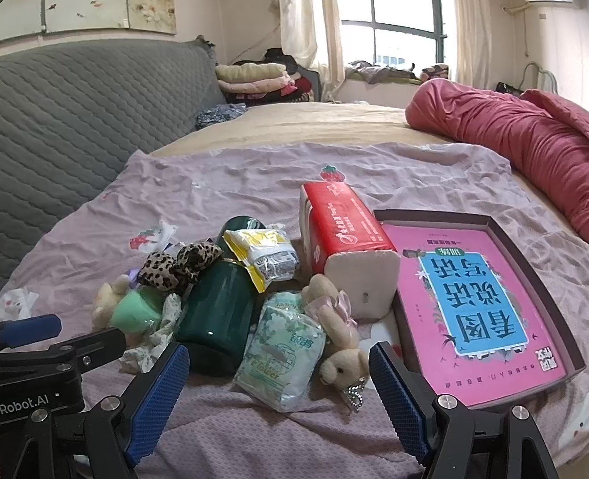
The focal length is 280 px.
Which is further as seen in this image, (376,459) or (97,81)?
(97,81)

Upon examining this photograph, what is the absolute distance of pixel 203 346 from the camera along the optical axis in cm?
20.6

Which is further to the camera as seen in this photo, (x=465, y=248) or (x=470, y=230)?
(x=470, y=230)

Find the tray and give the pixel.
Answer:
[542, 300]

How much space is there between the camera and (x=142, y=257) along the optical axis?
36.2 centimetres

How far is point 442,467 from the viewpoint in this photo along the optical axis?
44 mm

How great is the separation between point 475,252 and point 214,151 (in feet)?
2.32

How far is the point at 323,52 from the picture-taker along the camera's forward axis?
7.595 ft

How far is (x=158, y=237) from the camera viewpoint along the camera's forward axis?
0.43 meters

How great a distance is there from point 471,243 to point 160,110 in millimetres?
1256

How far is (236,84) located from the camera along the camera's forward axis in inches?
69.23

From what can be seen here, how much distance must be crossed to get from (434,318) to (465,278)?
0.10 meters

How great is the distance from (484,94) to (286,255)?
1.19 metres

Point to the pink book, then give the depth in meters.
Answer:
(471, 312), 0.269 meters

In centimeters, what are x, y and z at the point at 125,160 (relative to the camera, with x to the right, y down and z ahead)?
(-59.5, -30.3, 83.2)

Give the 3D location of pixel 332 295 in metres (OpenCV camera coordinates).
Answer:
(0.032, 0.046, 0.227)

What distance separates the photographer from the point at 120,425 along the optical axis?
0.06m

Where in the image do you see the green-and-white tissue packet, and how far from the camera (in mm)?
(283, 360), 200 mm

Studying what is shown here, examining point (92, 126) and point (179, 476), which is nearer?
point (179, 476)

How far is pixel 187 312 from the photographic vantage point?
0.23 m

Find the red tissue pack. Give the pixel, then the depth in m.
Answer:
(349,229), 0.270 m
